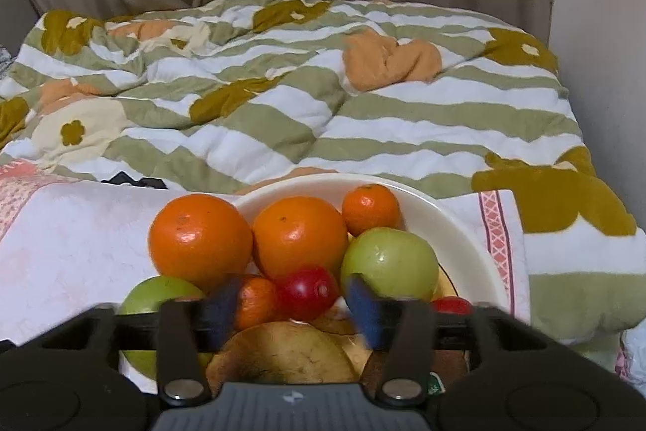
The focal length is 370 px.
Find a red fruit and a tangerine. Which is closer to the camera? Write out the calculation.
Red fruit: at (307, 293), depth ≈ 19.4 cm
Tangerine: at (370, 206), depth ≈ 22.1 cm
Depths: 19.4 < 22.1
Closer to the camera: red fruit
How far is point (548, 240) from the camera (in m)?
0.33
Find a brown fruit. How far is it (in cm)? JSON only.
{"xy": [282, 356], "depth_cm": 14.4}
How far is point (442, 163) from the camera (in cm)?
47.7
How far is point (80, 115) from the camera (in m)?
0.75
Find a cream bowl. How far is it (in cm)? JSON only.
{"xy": [461, 236], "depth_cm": 21.0}
